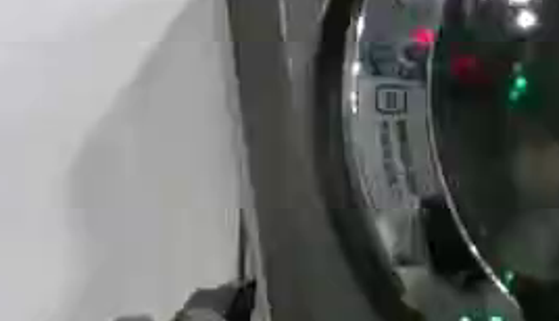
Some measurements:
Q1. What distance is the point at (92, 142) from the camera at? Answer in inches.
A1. 52.3 inches.

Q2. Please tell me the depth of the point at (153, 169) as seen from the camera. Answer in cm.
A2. 133.0 centimeters.

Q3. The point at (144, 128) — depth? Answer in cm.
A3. 134.4 centimeters.

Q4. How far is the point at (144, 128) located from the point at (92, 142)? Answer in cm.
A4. 9.7 centimeters.

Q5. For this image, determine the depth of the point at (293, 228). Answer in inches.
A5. 23.1 inches.

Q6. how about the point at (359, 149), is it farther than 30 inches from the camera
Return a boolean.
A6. False

